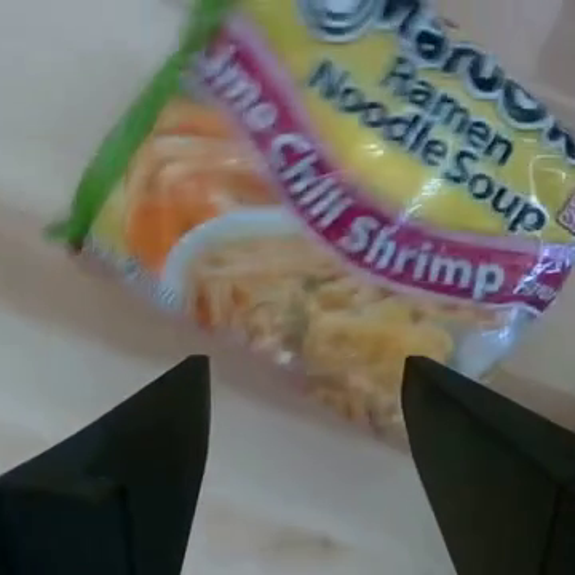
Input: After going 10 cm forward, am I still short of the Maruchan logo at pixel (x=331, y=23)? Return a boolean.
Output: false
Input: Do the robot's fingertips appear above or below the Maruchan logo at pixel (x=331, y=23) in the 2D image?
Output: below
